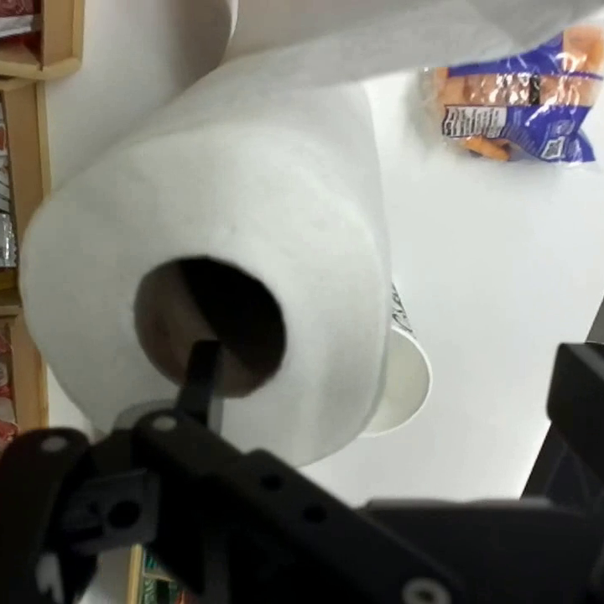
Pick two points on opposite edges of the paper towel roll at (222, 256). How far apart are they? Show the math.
Physical size ~ 8.9 cm
Endpoints: (31, 223), (389, 285)
Apparent size = sqrt((389 - 31)**2 + (285 - 223)**2) = 363 px
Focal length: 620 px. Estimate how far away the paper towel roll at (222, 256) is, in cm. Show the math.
Depth = focal length * physical size / apparent size = 620 * 8.9 / 363 = 15.2 cm
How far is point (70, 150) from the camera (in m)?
0.44
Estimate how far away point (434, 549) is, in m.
0.09
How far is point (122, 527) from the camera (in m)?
0.11
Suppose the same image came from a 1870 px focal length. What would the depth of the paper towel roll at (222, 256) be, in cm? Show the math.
Depth = focal length * physical size / apparent size = 1870 * 8.9 / 363 = 45.8 cm
